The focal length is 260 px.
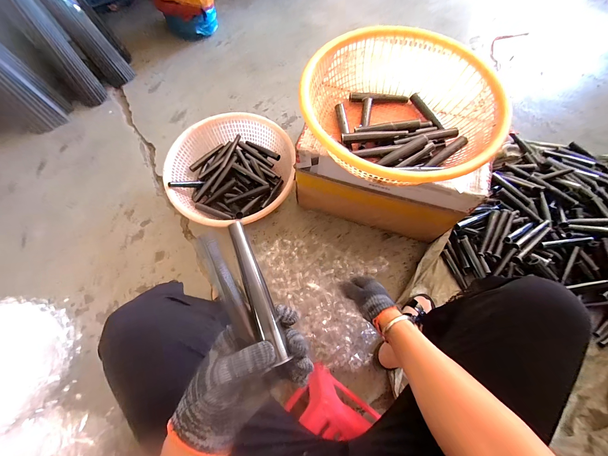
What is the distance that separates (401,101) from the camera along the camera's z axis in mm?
650

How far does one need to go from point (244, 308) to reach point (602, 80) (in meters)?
1.790

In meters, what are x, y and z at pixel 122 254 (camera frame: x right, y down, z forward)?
(-0.577, 0.083, 0.813)

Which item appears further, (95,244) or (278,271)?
(95,244)

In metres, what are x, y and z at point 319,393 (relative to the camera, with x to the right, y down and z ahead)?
(0.030, 0.327, 0.505)

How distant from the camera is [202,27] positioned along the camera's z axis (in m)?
1.125

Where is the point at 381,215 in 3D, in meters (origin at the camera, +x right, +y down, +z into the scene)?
(0.234, -0.036, 0.771)

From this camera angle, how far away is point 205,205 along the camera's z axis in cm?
83.3

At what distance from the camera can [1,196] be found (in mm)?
876

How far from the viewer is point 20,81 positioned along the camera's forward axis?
2.983 feet

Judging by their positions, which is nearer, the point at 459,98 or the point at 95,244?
the point at 459,98

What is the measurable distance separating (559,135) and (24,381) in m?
1.814

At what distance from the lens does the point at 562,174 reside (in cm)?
80.4

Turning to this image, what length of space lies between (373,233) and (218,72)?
952mm

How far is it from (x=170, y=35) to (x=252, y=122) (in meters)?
0.777

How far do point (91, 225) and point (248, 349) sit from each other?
2.969 ft

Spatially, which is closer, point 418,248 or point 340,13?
point 418,248

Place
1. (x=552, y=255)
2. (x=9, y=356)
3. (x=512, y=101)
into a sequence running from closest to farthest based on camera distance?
(x=9, y=356) < (x=552, y=255) < (x=512, y=101)

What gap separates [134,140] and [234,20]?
2.545ft

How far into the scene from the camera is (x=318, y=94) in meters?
0.594

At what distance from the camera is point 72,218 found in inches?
33.76

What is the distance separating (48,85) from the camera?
95.0cm

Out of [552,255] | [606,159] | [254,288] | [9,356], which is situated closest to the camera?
[254,288]
